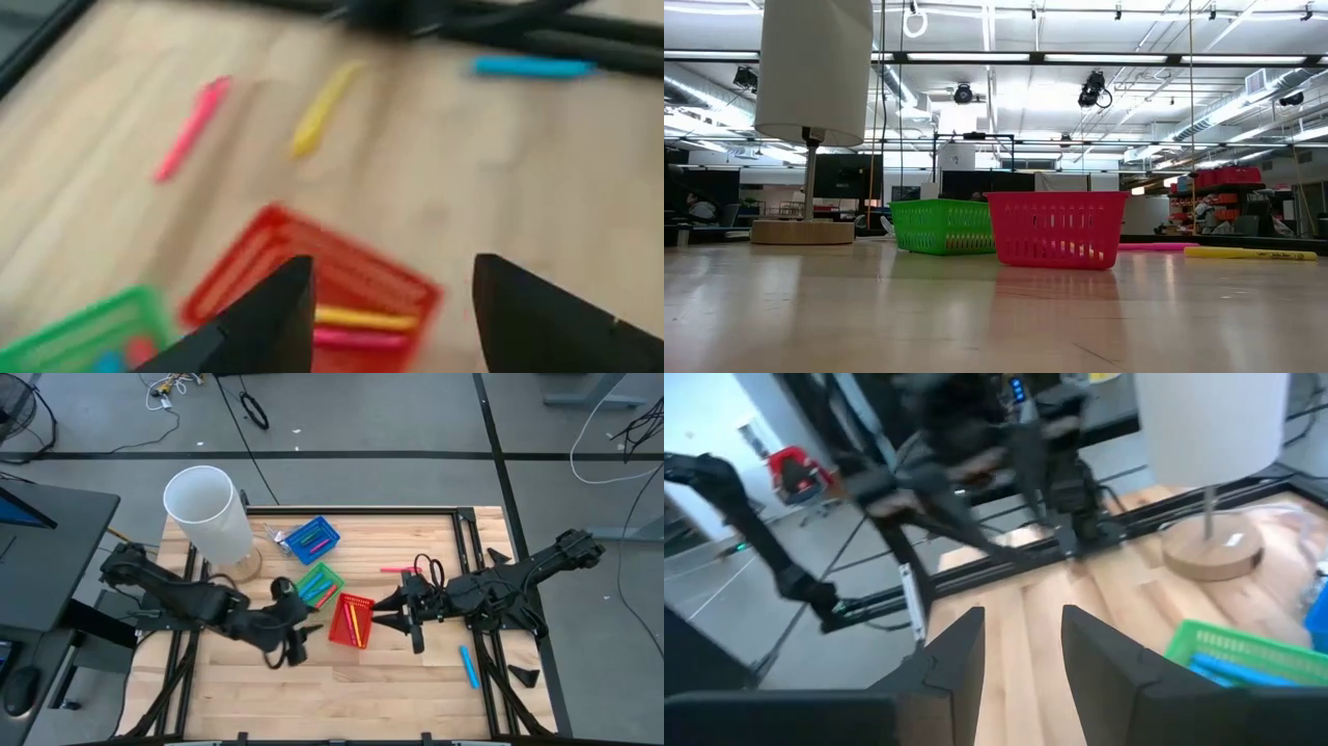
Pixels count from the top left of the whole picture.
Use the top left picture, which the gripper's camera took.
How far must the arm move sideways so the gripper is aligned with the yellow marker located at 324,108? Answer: left by 3.8 centimetres
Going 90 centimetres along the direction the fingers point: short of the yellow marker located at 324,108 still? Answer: no
